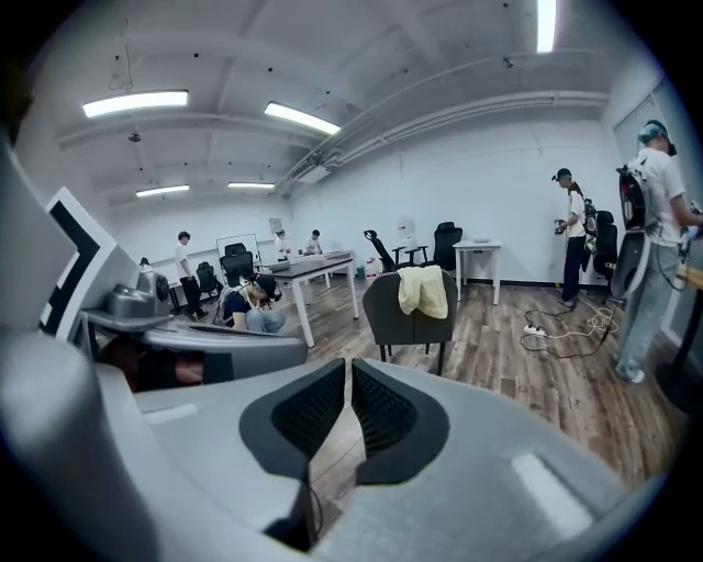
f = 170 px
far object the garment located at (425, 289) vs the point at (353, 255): the point at (353, 255)
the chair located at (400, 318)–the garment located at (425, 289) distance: 0.21m
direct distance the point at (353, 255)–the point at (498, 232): 3.03m
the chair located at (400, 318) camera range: 0.68m
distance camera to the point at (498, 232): 1.98m
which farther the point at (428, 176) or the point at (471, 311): the point at (428, 176)
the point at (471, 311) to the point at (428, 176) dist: 2.36m
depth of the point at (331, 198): 4.17m
